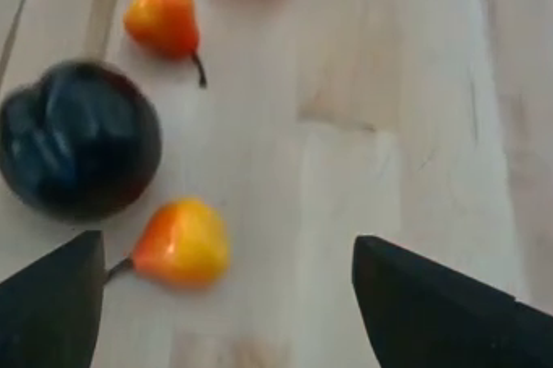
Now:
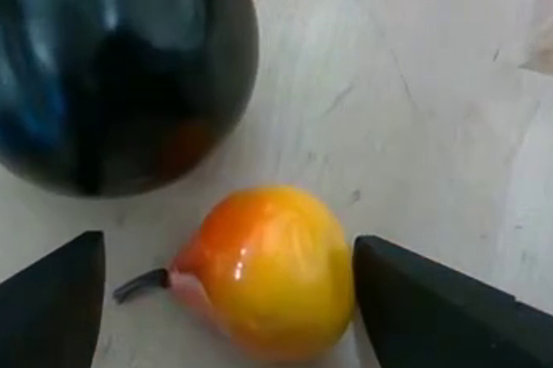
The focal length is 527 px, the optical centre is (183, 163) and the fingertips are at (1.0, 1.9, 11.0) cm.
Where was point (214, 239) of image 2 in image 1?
[155, 231]
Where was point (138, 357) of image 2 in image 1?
[123, 306]
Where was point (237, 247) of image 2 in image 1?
[169, 232]
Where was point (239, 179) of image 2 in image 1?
[161, 198]
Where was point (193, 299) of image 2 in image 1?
[148, 267]
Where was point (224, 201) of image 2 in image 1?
[157, 211]
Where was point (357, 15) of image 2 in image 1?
[207, 104]
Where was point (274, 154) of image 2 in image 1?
[177, 184]
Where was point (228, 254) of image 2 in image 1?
[164, 237]
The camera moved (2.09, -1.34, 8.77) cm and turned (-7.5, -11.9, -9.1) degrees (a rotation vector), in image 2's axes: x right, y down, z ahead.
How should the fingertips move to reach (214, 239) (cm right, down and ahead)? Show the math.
In image 1: (155, 231)
Lens distortion: small
Corrected for the turn = (155, 231) rotated by (7.5, 11.9, 9.1) degrees = (260, 165)
Disparity in y = 165 − 239 = -74 px
Pixels from centre = 165 − 163 = 2 px
Depth = (focal length × move down − pixels from centre × move ahead) / disparity = (527 × (-1.34) − 2 × 8.77) / (-74) = (-706.18 − 17.54) / (-74) = -723.72 / (-74) = 9.8 cm
Right of the camera = (x − centre x) × depth / focal length = (214 − 183) × 9.8 / 527 = 0.6 cm
Down from the camera = (y − centre y) × depth / focal length = (239 − 163) × 9.8 / 527 = 1.4 cm
From the fingertips = (right, down, depth) − fingertips = (0.6, 1.4, 9.8) − (1.0, 1.9, 11.0) = (-0.4, -0.5, -1.2) cm
Between the fingers? yes
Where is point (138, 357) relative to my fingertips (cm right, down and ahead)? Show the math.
In image 1: (123, 306)
Lens distortion: small
Corrected for the turn = (123, 306) rotated by (7.5, 11.9, 9.1) degrees = (217, 231)
Disparity in y = 231 − 357 = -126 px
Pixels from centre = 231 − 163 = 68 px
Depth = (focal length × move down − pixels from centre × move ahead) / disparity = (527 × (-1.34) − 68 × 8.77) / (-126) = (-706.18 − 596.36) / (-126) = -1302.54 / (-126) = 10.3 cm
Right of the camera = (x − centre x) × depth / focal length = (138 − 183) × 10.3 / 527 = -0.9 cm
Down from the camera = (y − centre y) × depth / focal length = (357 − 163) × 10.3 / 527 = 3.8 cm
From the fingertips = (right, down, depth) − fingertips = (-0.9, 3.8, 10.3) − (1.0, 1.9, 11.0) = (-1.9, 1.9, -0.7) cm
Between the fingers? maybe
